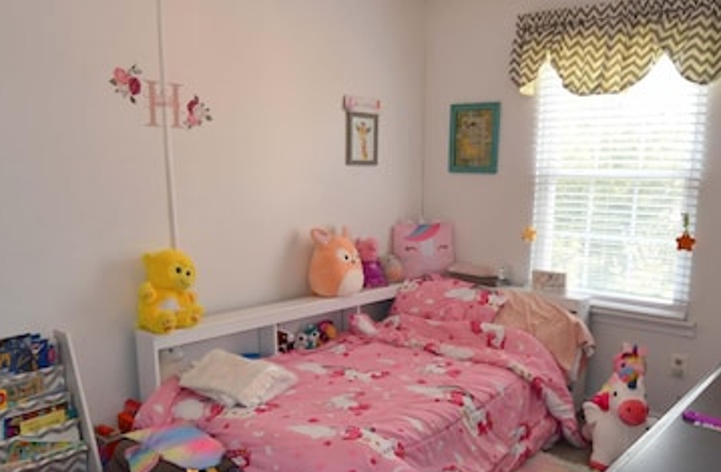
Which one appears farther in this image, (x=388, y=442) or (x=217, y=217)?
(x=217, y=217)

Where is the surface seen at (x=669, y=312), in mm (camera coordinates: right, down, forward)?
(1601, 392, 3033)

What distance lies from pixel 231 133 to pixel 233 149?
2.9 inches

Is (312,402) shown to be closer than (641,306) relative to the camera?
Yes

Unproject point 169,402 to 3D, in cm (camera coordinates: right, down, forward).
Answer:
(-73, 66, 251)

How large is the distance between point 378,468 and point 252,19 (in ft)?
7.25

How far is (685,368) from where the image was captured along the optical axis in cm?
299

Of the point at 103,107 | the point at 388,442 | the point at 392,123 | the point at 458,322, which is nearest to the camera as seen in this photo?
the point at 388,442

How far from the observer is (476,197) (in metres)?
3.80

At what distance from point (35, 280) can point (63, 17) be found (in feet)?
3.26

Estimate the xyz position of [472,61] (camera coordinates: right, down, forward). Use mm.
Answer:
(687, -1032, 3777)

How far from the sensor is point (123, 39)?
274cm

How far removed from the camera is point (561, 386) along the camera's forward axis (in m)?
2.89

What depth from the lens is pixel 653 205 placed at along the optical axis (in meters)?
3.08

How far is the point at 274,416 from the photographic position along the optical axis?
233cm

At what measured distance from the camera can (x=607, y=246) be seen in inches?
129

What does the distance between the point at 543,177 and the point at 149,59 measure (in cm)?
206

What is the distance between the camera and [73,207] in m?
2.64

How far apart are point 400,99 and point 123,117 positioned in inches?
67.0

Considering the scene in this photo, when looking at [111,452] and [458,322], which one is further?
[458,322]

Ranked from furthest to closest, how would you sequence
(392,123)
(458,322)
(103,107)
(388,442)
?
(392,123) → (458,322) → (103,107) → (388,442)

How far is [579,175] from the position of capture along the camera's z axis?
11.0 feet

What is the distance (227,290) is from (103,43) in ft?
3.85
